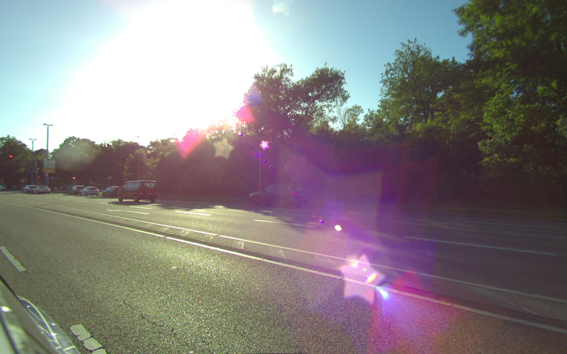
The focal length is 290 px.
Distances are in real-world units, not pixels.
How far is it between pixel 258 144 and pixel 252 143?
393 cm

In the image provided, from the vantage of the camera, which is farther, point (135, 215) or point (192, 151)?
point (192, 151)

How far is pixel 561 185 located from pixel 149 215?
23142 mm

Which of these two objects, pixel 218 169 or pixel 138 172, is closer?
pixel 218 169

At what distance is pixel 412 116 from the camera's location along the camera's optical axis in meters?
39.8

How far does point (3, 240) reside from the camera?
8042mm

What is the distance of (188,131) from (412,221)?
50.4 metres

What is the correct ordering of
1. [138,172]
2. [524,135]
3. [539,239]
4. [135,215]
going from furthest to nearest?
[138,172] → [524,135] → [135,215] → [539,239]

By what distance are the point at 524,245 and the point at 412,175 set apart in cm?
1733

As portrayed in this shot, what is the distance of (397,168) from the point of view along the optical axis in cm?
2310

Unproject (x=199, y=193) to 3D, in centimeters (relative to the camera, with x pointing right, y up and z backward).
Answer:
(-1125, -246, -4141)

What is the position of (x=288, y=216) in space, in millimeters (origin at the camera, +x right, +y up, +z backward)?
(494, -1933, -14637)

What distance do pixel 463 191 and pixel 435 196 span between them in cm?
191

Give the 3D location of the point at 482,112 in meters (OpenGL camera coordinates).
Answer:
(17.05, 5.21, -24.76)

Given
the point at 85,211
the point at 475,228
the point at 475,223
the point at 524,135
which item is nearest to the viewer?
the point at 475,228

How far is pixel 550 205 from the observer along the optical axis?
57.4ft

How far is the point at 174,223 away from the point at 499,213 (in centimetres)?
1570

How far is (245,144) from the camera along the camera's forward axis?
35.8 metres

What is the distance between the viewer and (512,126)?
826 inches

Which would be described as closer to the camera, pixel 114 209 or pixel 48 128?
pixel 114 209

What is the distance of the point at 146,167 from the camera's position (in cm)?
6088

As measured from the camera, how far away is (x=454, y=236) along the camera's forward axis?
26.9 ft

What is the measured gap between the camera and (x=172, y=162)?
52.6 metres
